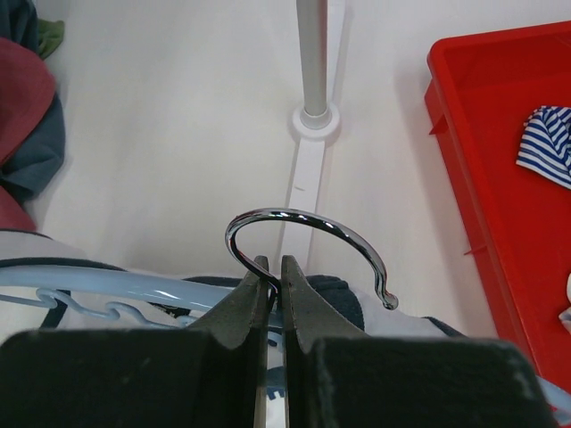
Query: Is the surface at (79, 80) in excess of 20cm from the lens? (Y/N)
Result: Y.
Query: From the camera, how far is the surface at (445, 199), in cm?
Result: Maybe 39.4cm.
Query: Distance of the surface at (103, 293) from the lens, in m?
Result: Its depth is about 0.162m.
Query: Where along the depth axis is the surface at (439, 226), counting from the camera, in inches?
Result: About 15.1in from the camera.
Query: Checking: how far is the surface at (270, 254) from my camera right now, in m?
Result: The surface at (270, 254) sits about 0.382m away.
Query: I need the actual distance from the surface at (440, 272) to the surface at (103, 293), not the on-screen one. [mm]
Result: Somewhere around 325mm.
